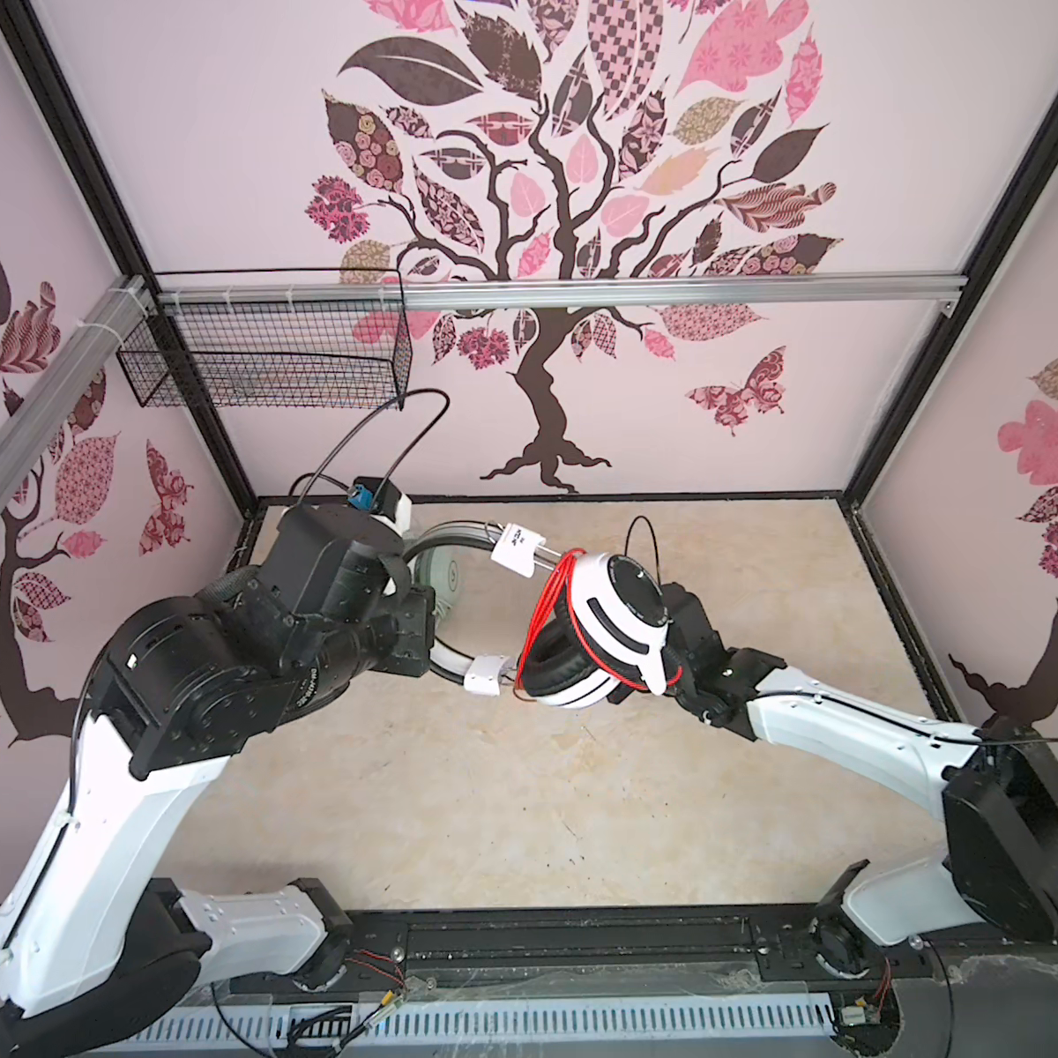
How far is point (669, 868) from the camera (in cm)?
82.4
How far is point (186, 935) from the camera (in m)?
0.46
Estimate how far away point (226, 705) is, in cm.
32.6
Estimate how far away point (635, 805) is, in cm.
86.8
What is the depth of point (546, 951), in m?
0.77
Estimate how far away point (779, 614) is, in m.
1.07
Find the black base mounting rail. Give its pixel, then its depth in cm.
(464, 954), 76.9 cm
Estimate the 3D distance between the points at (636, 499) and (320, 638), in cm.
93.0
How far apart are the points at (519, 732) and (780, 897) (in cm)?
39.4
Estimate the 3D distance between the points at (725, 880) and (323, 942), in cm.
49.0
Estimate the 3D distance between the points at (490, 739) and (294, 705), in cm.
57.2
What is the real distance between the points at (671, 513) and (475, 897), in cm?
74.2
